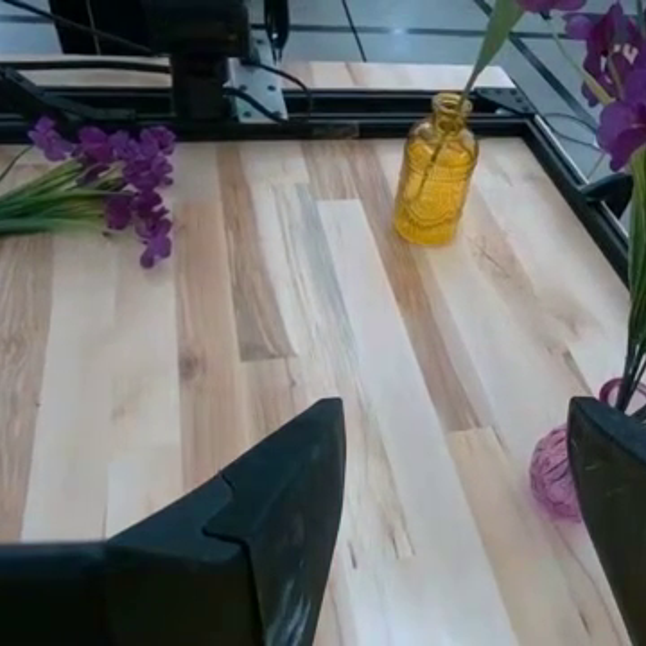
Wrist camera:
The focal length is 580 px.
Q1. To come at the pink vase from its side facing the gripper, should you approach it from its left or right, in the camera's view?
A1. Left

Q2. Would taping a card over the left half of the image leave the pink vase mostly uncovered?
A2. Yes

